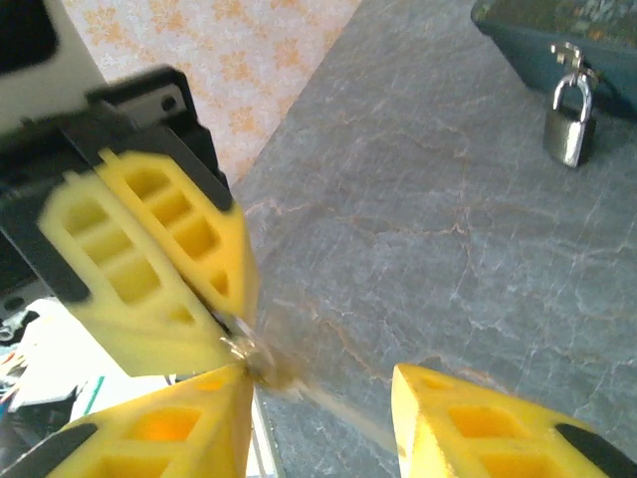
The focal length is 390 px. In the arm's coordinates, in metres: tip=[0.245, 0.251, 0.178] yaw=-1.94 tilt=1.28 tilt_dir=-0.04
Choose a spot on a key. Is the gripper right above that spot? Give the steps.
Key: at (244, 349)
Spot straight below the gripper: (579, 462)
Offset right in the image ≈ -0.010 m
Offset up in the image ≈ 0.007 m
Image right, in the arm's axes = (cos(yaw), sin(yaw)) = (cos(-1.94), sin(-1.94)) = (-0.361, -0.933)
Image up, in the arm's axes = (-sin(yaw), cos(yaw)) = (0.933, -0.361)
Move = offset right * image right + offset up * image up = -0.010 * (-0.361, -0.933) + 0.007 * (0.933, -0.361) = (0.010, 0.007) m
Goal = tip + move = (0.245, 0.251) + (0.010, 0.007) = (0.255, 0.258) m
Length of the move = sqrt(0.010^2 + 0.007^2) = 0.012 m
Lined up (within 0.02 m)? 0.012 < 0.02, so yes
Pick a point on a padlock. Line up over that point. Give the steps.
Padlock: at (569, 123)
Spot straight below the gripper: (579, 462)
Offset right in the image ≈ 0.070 m (measured parallel to the ground, though from here the point appears left of the landing spot)
Offset up in the image ≈ 0.161 m
Image right, in the arm's axes = (cos(yaw), sin(yaw)) = (cos(-1.94), sin(-1.94)) = (-0.361, -0.933)
Image up, in the arm's axes = (-sin(yaw), cos(yaw)) = (0.933, -0.361)
Move = offset right * image right + offset up * image up = 0.070 * (-0.361, -0.933) + 0.161 * (0.933, -0.361) = (0.125, -0.123) m
Goal = tip + move = (0.245, 0.251) + (0.125, -0.123) = (0.370, 0.128) m
Length of the move = sqrt(0.125^2 + (-0.123)^2) = 0.175 m
Lined up before moving (within 0.02 m)? 0.175 >= 0.02, so no
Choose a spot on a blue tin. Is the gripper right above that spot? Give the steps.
Blue tin: at (567, 30)
Spot straight below the gripper: (579, 462)
Offset right in the image ≈ 0.091 m (measured parallel to the ground, though from here the point appears left of the landing spot)
Offset up in the image ≈ 0.170 m
Image right, in the arm's axes = (cos(yaw), sin(yaw)) = (cos(-1.94), sin(-1.94)) = (-0.361, -0.933)
Image up, in the arm's axes = (-sin(yaw), cos(yaw)) = (0.933, -0.361)
Move = offset right * image right + offset up * image up = 0.091 * (-0.361, -0.933) + 0.170 * (0.933, -0.361) = (0.126, -0.146) m
Goal = tip + move = (0.245, 0.251) + (0.126, -0.146) = (0.371, 0.105) m
Length of the move = sqrt(0.126^2 + (-0.146)^2) = 0.193 m
Lined up (within 0.02 m)? 0.193 >= 0.02, so no
